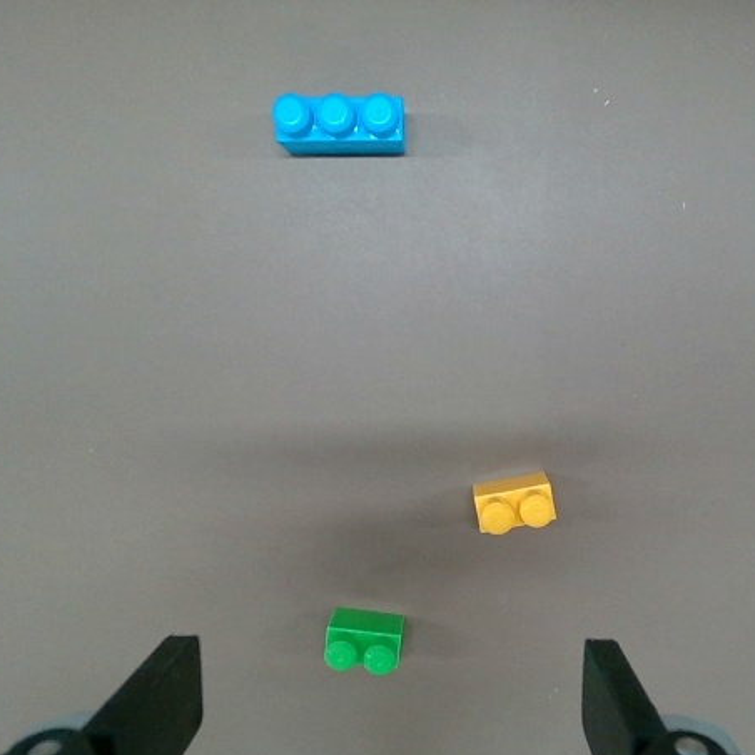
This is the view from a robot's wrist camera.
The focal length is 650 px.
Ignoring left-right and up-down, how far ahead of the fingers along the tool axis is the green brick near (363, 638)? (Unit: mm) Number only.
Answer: 360
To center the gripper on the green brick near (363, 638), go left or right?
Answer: left
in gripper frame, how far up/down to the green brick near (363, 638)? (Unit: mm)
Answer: down: 162
